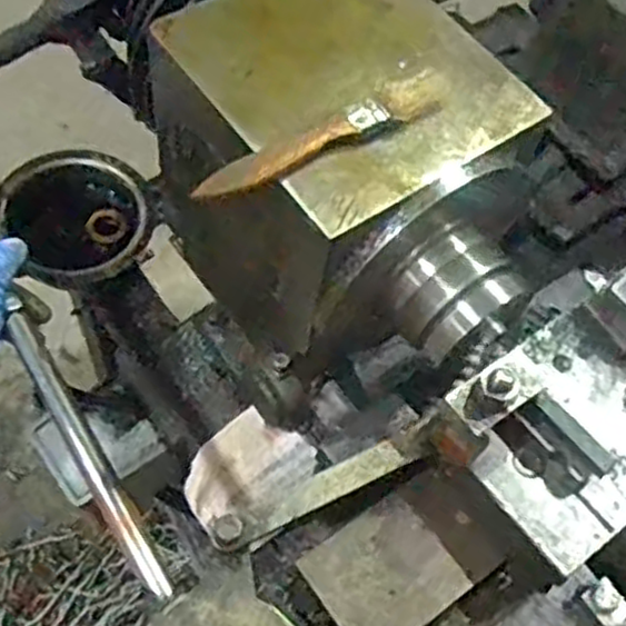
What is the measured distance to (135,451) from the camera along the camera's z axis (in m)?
0.69

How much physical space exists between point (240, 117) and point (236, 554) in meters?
0.24

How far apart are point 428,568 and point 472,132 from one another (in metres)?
0.24

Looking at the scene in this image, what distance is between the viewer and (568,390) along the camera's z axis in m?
0.47

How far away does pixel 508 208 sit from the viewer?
68.7 cm

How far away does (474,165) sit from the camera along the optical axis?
1.382 feet

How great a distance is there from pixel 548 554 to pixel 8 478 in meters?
1.10

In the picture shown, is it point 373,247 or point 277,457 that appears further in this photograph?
point 277,457

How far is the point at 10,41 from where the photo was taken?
0.53 metres

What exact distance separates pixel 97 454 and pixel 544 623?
27.6 centimetres

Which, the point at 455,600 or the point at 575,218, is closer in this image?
the point at 455,600

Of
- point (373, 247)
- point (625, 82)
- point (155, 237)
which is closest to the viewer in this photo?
point (373, 247)

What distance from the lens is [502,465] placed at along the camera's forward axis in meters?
0.44

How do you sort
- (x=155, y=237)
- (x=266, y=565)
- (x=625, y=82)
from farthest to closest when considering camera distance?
1. (x=155, y=237)
2. (x=625, y=82)
3. (x=266, y=565)

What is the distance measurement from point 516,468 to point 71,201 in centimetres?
45.2

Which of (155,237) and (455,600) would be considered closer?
(455,600)

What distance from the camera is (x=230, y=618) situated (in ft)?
1.36

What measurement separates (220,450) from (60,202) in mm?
262

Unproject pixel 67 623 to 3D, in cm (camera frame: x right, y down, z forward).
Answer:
(-37.3, 47.0, 117.7)

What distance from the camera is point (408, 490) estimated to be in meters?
0.47

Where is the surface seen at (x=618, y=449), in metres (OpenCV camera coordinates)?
(0.172, 0.077, 0.451)

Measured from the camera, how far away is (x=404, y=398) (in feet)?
1.70

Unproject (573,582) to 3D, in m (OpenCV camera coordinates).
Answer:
(0.151, 0.157, 0.463)
